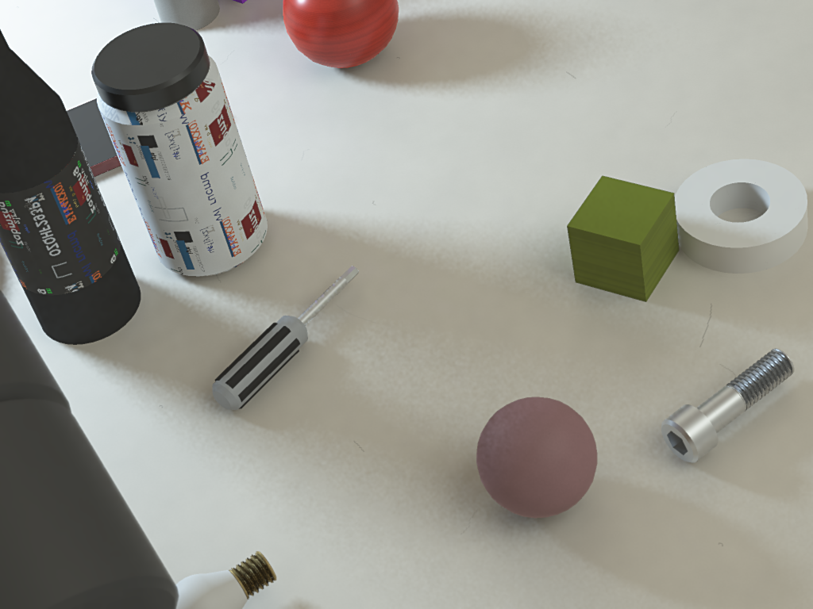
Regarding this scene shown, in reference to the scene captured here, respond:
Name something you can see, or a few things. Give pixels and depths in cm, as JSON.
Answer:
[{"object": "ball", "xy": [537, 457], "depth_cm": 74.4}, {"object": "jar", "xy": [179, 148], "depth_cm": 87.3}]

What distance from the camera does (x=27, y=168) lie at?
2.742ft

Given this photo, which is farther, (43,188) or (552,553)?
(43,188)

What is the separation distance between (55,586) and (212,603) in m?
0.367

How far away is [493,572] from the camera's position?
0.765 metres

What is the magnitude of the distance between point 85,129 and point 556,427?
1.449ft

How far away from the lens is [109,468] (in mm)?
854

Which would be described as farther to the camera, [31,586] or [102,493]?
[102,493]

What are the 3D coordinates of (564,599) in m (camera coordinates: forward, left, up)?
(0.747, -0.072, -0.134)

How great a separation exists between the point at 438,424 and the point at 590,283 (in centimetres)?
12.0

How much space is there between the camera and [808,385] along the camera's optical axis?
2.656 ft

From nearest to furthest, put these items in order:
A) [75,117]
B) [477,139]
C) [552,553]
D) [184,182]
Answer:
[552,553], [184,182], [477,139], [75,117]

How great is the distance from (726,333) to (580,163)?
6.35 inches

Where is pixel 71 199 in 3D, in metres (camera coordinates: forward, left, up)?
(0.862, 0.176, 0.055)

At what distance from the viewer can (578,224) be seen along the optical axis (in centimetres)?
85.9

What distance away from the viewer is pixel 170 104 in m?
0.856

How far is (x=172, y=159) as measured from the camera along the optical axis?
34.52 inches

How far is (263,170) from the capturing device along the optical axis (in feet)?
3.294
